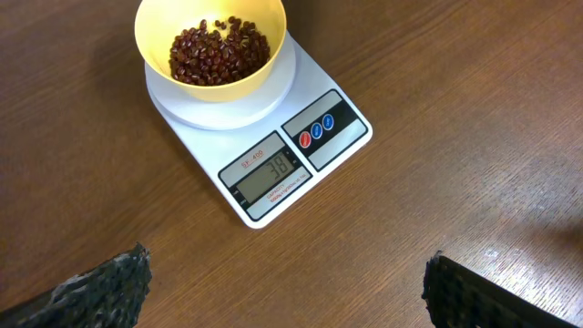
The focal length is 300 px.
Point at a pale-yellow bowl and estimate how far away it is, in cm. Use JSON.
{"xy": [167, 16], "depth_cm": 25.7}
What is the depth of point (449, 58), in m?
0.337
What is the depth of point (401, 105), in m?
0.317
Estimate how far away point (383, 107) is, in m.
0.315
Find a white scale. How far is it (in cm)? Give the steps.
Position in the image: (268, 141)
Endpoints: (193, 155), (312, 60)
Apparent size = sqrt((312 - 193)^2 + (155 - 60)^2) = 152 px
Actual size: about 15.1 cm
Distance = focal length * actual size / apparent size = 300 * 15.1 / 152 = 29.8 cm
